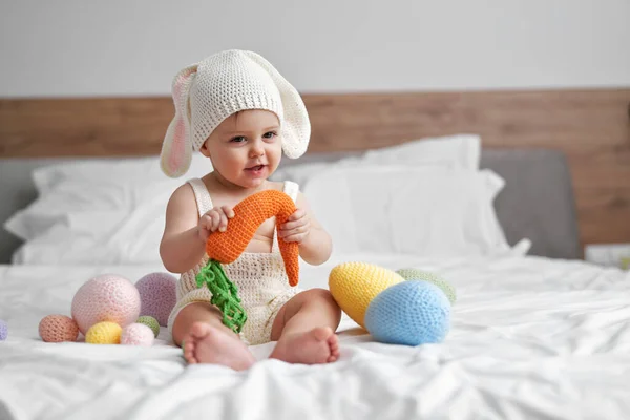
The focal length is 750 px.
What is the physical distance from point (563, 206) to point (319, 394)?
2.28 meters

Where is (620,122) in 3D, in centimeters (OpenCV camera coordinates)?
(127, -36, 311)

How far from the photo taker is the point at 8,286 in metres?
1.96

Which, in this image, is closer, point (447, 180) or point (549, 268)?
point (549, 268)

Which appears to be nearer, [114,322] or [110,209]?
[114,322]

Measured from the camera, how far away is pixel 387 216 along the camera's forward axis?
2514 millimetres

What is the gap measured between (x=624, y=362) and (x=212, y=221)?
617 mm

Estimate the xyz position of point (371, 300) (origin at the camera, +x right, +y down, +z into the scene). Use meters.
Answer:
(0.09, 0.14, 1.18)

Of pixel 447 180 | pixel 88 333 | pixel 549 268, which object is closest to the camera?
pixel 88 333

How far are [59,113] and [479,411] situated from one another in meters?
2.40

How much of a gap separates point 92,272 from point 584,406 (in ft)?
5.19

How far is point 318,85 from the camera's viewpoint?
296 cm

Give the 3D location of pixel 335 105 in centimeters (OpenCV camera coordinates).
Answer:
(8, -41, 296)

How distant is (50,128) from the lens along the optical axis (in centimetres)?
285

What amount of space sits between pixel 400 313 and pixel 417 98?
2028mm

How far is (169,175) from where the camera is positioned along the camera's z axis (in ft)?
4.90

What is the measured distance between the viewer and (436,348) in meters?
1.05

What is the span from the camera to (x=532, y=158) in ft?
9.62

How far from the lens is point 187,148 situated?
1.45 metres

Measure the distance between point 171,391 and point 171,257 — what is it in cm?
43

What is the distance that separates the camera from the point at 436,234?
250cm

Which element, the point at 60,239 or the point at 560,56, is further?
the point at 560,56

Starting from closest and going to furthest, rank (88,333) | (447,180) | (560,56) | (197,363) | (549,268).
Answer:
(197,363), (88,333), (549,268), (447,180), (560,56)
